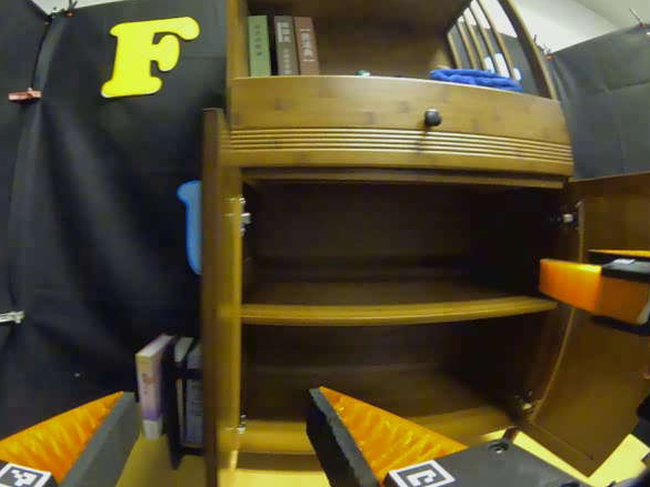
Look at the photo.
Who is nearer to the camera, pixel (279,132) or pixel (2,132)? Use a full sentence. Of pixel (279,132) and pixel (2,132), the lower depth value goes to pixel (279,132).
Checking: how far is pixel (247,54) from my camera right now? Answer in centimeters. Round it. Use a full sentence. Seen from the camera, pixel (247,54) lies at a depth of 64 cm.
I'm checking: pixel (107,288) further than 50 cm from the camera? Yes or no? yes
Compute the depth of pixel (516,209) in camera coordinates. Answer in centimeters. Round it. Use a full sentence. From the lens, pixel (516,209) is about 72 cm away.
Q: distance between pixel (516,209) and pixel (279,132)? Answer in centimeters. Round it. Use a full sentence. Pixel (516,209) and pixel (279,132) sit about 57 cm from each other.
Say how much deeper pixel (168,308) sits than pixel (485,72). Answer in centimeters. Round it. Use a full sentence. From the viewpoint, pixel (168,308) is farther than pixel (485,72) by approximately 32 cm.
How much is the distance from pixel (168,308) to pixel (485,72)? Answer in centimeters. Round it. Use a full sentence. Taking depth into account, pixel (168,308) and pixel (485,72) are 99 cm apart.
